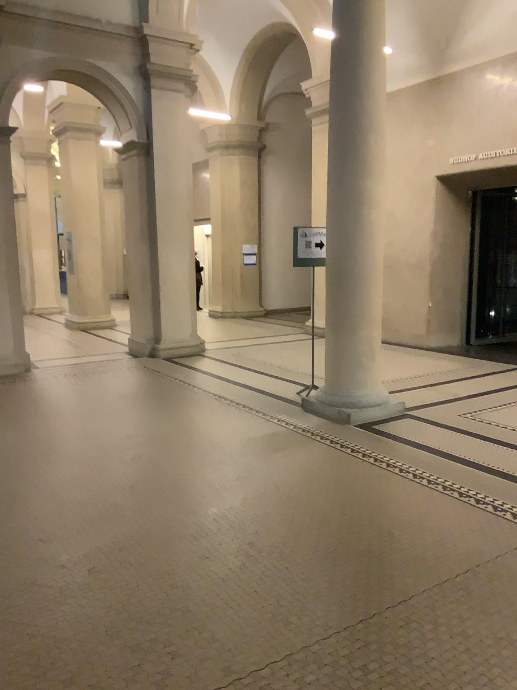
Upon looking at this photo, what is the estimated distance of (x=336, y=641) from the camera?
2.27 meters

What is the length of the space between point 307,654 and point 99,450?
2.64 m

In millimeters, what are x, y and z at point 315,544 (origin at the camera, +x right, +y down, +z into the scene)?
(302, 1083, 2996)

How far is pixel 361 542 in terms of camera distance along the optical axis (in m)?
3.02

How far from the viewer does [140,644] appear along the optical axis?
2262 millimetres

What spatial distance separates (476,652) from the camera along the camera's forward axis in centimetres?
221

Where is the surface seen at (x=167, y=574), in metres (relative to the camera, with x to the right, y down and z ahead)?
(-0.43, 1.13, 2.73)

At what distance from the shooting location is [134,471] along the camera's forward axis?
4.00 meters

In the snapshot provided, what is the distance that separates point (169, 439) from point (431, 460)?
2039mm

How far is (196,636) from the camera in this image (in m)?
2.31

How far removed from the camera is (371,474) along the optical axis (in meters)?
3.94

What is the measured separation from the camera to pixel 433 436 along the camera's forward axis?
4.70 meters

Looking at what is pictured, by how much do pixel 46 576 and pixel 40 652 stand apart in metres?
0.53

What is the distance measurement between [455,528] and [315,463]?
3.98 feet

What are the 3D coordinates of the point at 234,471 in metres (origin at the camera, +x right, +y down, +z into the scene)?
(-0.16, 0.94, 4.01)

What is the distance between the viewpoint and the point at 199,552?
2928 mm
